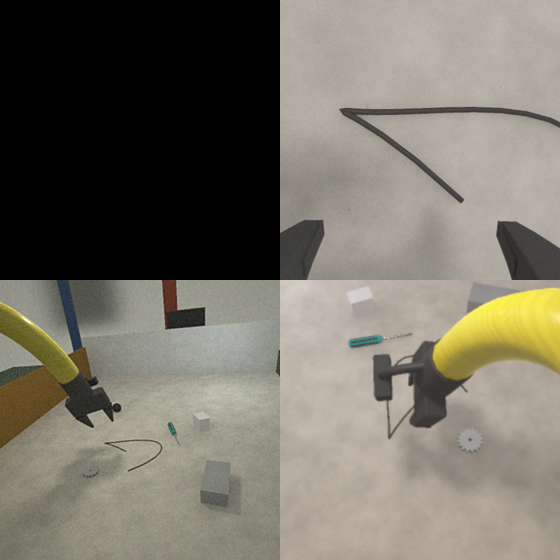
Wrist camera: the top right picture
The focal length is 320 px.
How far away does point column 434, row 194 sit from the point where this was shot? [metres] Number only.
0.234
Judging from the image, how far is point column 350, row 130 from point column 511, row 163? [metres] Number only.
0.123
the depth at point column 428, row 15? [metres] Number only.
0.231
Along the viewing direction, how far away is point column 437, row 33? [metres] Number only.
0.232
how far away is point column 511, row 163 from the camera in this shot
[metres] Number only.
0.249
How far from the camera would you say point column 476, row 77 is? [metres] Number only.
0.241
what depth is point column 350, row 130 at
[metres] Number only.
0.218
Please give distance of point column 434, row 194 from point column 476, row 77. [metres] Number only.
0.091
